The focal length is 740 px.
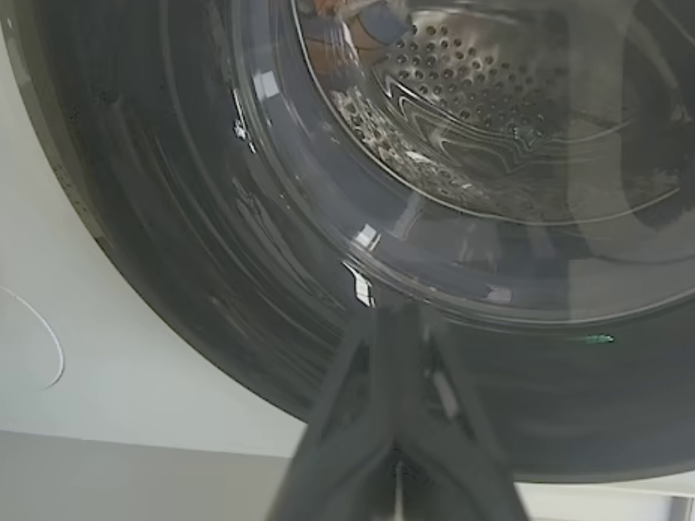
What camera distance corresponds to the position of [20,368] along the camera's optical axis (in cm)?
54.4

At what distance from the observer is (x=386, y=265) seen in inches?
16.19

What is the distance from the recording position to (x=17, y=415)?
22.93 inches

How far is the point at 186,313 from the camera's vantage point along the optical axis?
400 millimetres

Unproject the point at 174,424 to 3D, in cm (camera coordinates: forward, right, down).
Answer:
(54.1, -11.9, 11.4)

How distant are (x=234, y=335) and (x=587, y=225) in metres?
0.201

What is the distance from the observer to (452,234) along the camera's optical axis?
0.418 meters

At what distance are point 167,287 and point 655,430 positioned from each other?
0.269 metres

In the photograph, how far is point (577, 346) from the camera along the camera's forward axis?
0.387m

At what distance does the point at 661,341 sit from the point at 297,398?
19.6 centimetres

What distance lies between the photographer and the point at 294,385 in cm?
41.2

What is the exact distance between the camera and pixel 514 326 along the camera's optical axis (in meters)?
0.394

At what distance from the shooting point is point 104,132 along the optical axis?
349mm

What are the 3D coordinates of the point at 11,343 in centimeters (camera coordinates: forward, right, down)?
(52.9, -22.8, 5.5)

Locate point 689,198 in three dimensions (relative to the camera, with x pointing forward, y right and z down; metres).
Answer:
(0.365, 0.177, -0.031)
